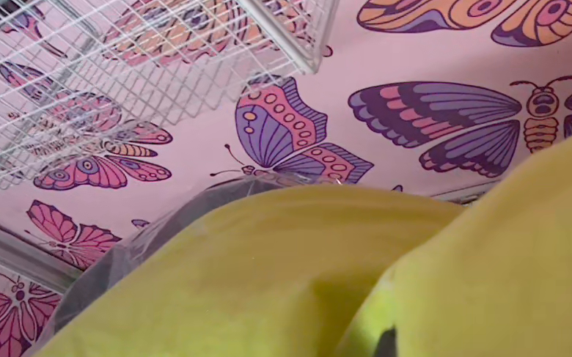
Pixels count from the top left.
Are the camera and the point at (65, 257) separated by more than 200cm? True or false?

false

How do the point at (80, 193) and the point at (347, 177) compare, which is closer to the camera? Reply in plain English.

The nearer to the camera, of the point at (80, 193) and the point at (347, 177), is the point at (347, 177).

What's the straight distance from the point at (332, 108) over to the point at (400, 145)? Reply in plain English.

As the crow flies, the point at (332, 108) to the point at (400, 145) is 8.3cm.

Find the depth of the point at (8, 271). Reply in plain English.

Along the camera's viewing axis, the point at (8, 271) is 92.1cm out.

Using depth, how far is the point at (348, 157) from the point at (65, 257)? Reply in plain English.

Taking depth into account, the point at (348, 157) and the point at (65, 257) are 56.6cm apart.

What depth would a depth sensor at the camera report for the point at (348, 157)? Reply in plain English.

The camera sees the point at (348, 157) at a depth of 55.9cm.

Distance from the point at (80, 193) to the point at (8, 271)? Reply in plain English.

The point at (80, 193) lies at a distance from the point at (8, 271) of about 23.0cm.

